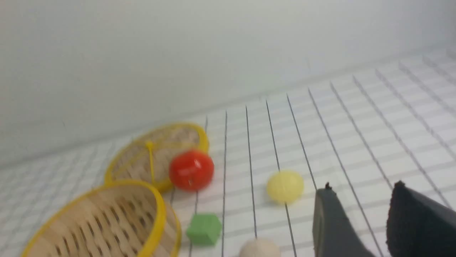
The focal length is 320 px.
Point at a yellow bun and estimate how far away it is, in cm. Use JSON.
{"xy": [285, 186], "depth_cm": 45.6}
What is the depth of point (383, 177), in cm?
45.6
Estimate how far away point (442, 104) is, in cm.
53.3
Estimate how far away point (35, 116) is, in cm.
77.3
